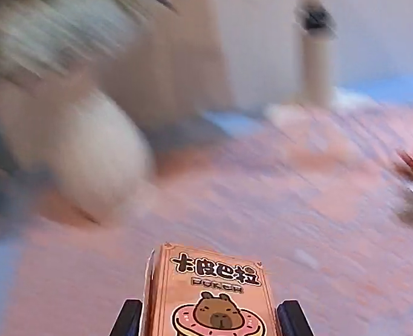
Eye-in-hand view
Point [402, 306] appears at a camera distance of 8.9 inches.
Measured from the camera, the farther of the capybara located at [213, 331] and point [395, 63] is point [395, 63].
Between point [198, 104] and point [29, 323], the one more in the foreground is point [29, 323].
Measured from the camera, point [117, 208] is 14.0 inches away.
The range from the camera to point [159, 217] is 13.9 inches.
